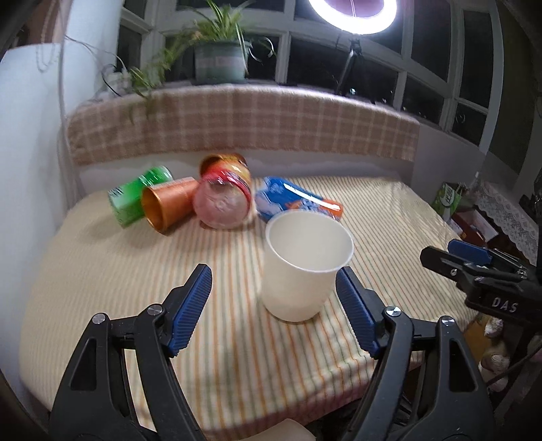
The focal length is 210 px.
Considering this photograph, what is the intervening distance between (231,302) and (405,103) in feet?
5.663

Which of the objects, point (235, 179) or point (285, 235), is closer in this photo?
point (285, 235)

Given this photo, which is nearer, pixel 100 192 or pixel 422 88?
pixel 100 192

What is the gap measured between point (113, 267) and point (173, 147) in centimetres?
27.0

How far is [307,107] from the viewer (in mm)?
396

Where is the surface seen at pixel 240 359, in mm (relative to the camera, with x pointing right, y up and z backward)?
(-29, -135, -160)

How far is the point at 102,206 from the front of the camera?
320 millimetres

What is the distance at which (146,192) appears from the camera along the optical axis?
276mm

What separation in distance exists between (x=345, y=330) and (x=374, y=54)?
4.921 ft

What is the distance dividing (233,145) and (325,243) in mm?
309

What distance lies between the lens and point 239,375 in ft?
0.482

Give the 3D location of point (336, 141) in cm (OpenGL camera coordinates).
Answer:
(15.4, 17.5, -45.8)

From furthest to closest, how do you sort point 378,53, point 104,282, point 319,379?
point 378,53 > point 104,282 > point 319,379

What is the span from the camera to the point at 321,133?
0.438 metres

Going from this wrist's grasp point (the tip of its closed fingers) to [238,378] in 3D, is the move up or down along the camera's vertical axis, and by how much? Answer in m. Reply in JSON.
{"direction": "down", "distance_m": 0.112}

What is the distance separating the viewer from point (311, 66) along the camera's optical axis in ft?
3.190

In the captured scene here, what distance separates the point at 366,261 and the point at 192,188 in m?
0.284

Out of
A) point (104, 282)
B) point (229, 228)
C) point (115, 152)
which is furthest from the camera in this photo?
point (115, 152)

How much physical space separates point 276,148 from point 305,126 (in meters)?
0.081

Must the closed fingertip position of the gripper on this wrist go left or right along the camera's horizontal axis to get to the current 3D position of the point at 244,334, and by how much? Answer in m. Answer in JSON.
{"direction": "left", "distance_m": 0.028}

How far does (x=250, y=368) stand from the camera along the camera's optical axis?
0.154 m

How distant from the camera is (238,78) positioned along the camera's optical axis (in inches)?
16.76

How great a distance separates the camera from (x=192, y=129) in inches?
14.72

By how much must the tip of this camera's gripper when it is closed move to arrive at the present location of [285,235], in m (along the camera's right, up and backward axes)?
(0.013, 0.016, -0.064)

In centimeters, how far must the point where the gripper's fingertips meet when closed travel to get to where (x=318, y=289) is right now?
5.2

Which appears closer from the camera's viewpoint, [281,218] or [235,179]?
[281,218]

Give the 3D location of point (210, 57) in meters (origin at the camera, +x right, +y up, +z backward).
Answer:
(-0.142, 0.366, -0.368)
